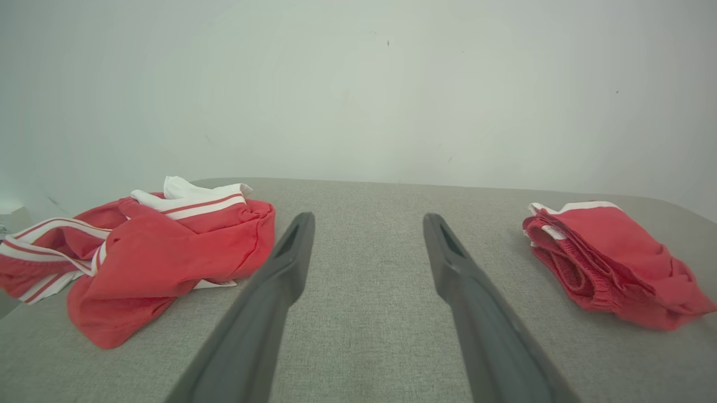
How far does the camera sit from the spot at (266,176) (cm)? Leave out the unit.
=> 67.3
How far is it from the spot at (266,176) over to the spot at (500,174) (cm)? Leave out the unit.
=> 59.9
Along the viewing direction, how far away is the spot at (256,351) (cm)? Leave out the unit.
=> 6.1
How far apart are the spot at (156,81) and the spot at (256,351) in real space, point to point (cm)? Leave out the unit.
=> 72.7
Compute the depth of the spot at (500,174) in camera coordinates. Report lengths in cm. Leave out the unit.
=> 69.7
